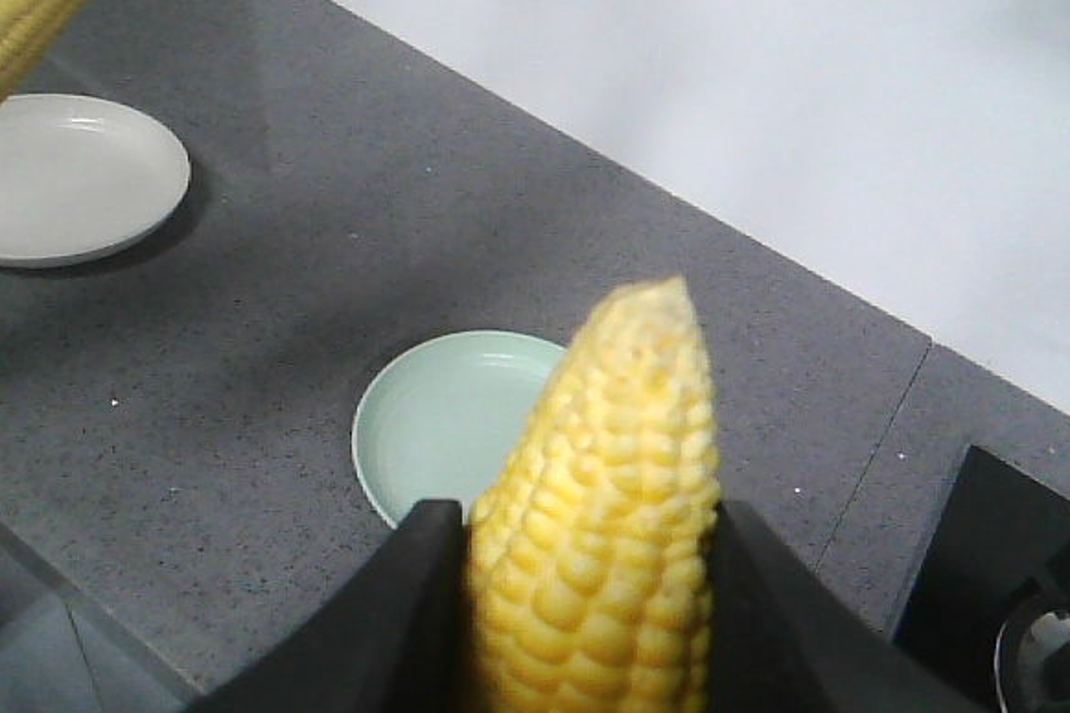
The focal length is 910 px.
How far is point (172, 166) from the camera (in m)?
0.718
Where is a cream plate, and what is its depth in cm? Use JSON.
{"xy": [94, 174], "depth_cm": 71.3}
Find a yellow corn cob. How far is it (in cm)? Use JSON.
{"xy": [581, 695], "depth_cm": 10.8}
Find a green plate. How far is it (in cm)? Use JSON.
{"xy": [442, 413], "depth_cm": 62.6}
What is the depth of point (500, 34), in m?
0.900
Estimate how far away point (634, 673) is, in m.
0.108
